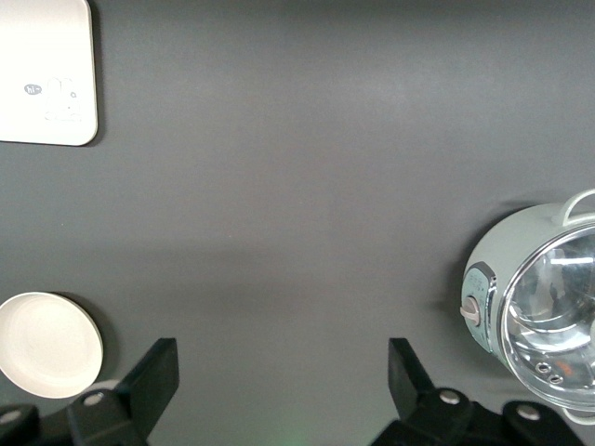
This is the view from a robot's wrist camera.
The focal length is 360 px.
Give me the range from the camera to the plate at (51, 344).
63.2 centimetres

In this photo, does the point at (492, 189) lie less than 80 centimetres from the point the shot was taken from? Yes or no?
yes

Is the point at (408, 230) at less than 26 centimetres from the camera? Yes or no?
no

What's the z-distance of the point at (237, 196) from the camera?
55.6 centimetres

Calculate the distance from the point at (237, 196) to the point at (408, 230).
26.7 centimetres

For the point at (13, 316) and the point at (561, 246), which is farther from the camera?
the point at (13, 316)

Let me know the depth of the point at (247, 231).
56.7 centimetres

